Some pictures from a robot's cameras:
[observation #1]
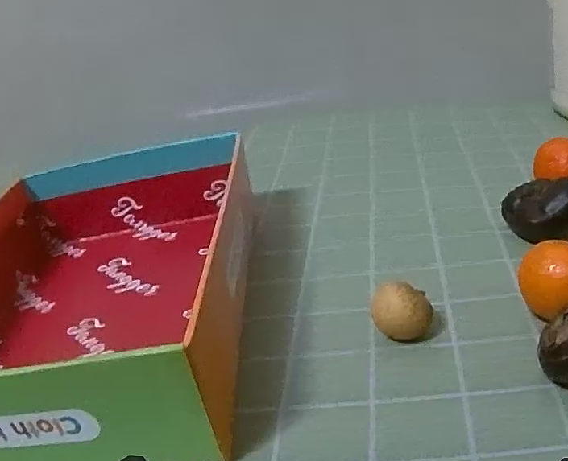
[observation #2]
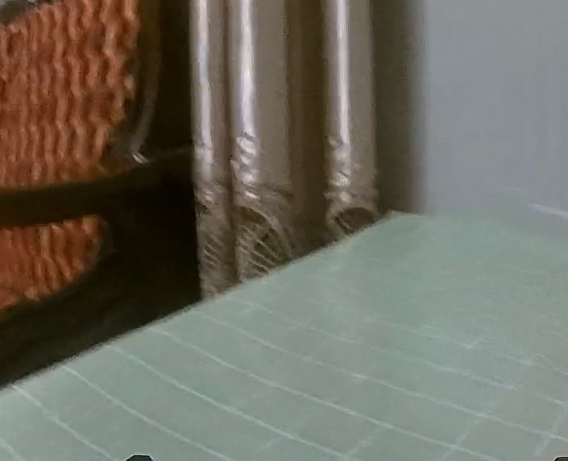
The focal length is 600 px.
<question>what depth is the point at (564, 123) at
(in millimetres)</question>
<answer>Approx. 590 mm.</answer>
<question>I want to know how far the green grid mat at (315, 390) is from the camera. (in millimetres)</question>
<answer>Approx. 322 mm.</answer>
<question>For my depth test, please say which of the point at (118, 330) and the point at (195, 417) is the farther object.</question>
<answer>The point at (118, 330).</answer>
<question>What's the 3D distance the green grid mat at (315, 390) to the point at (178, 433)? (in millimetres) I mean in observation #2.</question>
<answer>Approx. 80 mm.</answer>
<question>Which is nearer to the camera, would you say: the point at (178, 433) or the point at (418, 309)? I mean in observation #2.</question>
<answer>The point at (178, 433).</answer>
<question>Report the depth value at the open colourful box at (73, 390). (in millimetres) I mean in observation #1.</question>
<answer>Approx. 202 mm.</answer>
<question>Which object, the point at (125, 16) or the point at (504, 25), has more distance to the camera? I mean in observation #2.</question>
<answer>The point at (125, 16).</answer>
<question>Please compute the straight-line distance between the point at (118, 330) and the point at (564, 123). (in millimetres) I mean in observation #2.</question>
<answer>Approx. 602 mm.</answer>
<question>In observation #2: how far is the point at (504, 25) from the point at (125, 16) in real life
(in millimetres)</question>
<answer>Approx. 509 mm.</answer>
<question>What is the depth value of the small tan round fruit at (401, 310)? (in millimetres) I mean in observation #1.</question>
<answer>Approx. 260 mm.</answer>
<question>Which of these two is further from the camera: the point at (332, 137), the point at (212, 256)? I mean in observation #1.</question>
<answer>The point at (332, 137).</answer>
